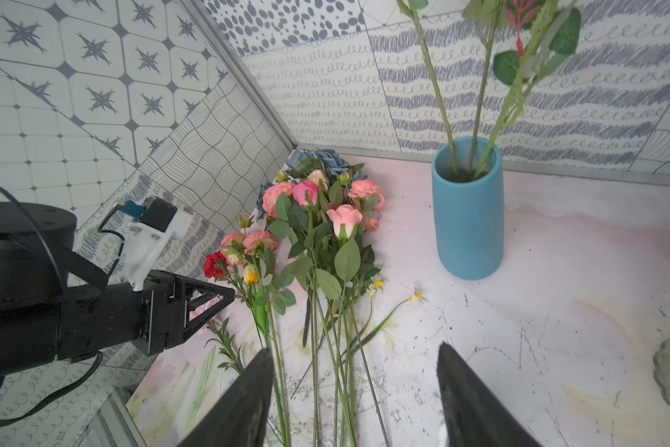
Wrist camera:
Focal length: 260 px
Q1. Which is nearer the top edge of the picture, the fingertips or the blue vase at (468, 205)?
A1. the blue vase at (468, 205)

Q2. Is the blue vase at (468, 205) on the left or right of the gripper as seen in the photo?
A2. right

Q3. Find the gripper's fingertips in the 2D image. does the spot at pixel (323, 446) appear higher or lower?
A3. lower

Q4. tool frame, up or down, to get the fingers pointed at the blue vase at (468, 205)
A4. down

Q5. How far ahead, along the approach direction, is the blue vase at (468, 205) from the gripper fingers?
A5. ~7.5 inches

